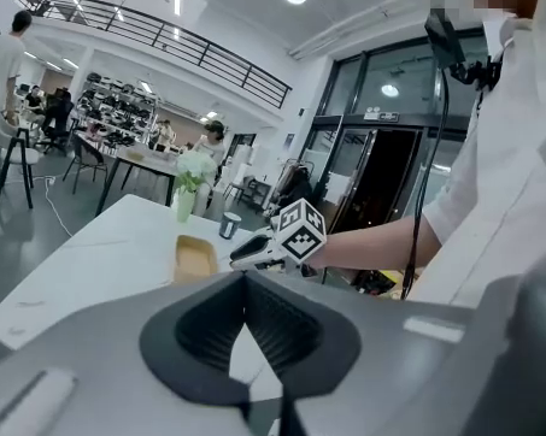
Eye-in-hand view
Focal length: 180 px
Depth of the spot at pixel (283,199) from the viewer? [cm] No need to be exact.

370

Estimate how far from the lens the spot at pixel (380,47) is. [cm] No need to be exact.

261

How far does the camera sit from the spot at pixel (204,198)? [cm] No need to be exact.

216

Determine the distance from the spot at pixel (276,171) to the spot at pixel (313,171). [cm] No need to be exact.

97

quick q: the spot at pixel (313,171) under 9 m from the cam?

Yes.

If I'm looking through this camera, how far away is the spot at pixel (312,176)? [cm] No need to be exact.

387

